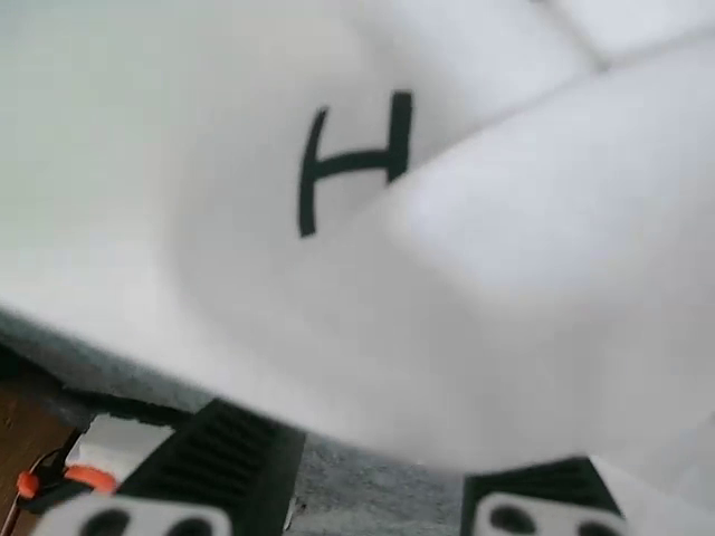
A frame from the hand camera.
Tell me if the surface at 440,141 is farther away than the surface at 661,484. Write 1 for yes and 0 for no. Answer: 0
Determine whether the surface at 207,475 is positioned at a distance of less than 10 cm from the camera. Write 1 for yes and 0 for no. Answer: 1
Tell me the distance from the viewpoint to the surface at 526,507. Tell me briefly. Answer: The camera is 7.4 cm from the surface at 526,507.
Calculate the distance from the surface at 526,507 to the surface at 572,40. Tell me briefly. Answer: It's about 6.8 cm.
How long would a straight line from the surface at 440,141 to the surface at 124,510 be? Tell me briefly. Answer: Estimated: 7.5 cm.
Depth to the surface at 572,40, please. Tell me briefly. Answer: Roughly 7.2 cm from the viewpoint.
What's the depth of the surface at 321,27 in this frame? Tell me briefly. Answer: Maybe 7.9 cm.
